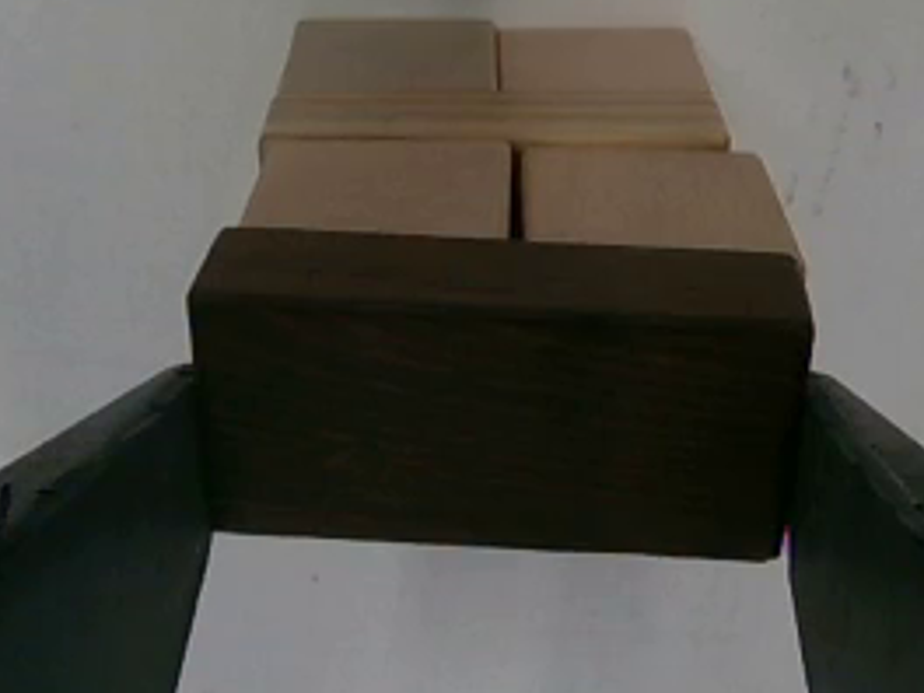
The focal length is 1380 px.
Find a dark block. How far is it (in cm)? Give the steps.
Pixel: (442, 390)
Edges: (489, 542), (504, 242)
Apparent span = √((504 - 489)² + (542 - 242)²) = 300 px
Actual span ≈ 3.2 cm
Distance from the camera = focal length × actual span / apparent span = 1380 × 3.2 / 300 = 14.7 cm
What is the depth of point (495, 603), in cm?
26.9
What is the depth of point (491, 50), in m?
0.201
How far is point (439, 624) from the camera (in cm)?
27.1
